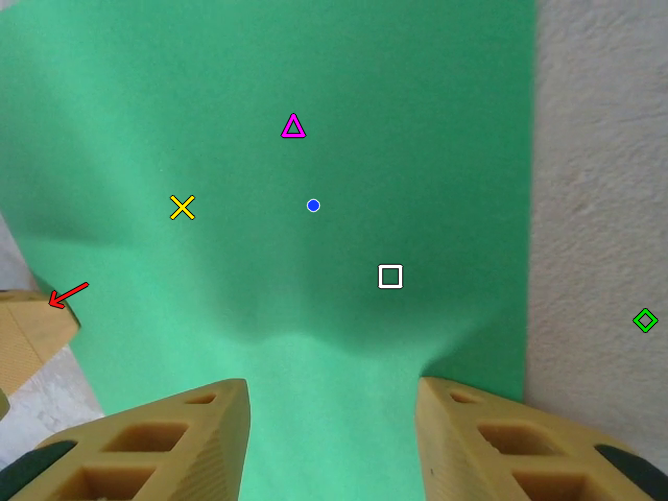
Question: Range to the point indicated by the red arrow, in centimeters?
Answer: 16.9 centimetres

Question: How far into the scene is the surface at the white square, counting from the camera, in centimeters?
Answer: 8.2 centimetres

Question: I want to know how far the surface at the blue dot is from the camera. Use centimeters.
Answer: 8.4 centimetres

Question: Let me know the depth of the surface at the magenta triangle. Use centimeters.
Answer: 7.9 centimetres

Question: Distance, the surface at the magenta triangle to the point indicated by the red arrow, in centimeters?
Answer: 14.9 centimetres

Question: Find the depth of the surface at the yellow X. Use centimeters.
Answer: 10.6 centimetres

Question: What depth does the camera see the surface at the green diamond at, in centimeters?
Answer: 6.3 centimetres

